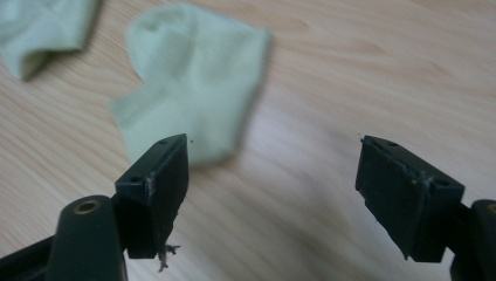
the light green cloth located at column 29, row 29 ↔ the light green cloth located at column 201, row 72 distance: 14.3 centimeters
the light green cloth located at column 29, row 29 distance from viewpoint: 19.2 centimeters
